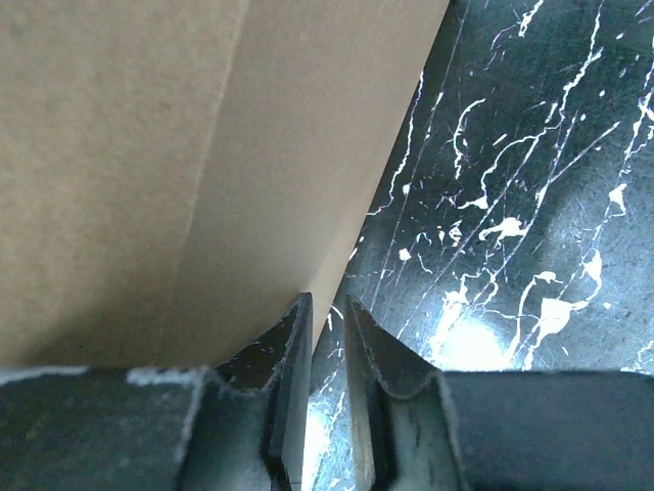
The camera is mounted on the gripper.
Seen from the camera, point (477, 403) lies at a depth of 3.2 cm.
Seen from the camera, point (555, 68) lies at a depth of 18.0 cm.
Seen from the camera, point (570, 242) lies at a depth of 18.9 cm.
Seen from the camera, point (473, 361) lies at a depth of 21.7 cm.
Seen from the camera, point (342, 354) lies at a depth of 25.1 cm.
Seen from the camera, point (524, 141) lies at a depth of 19.0 cm.
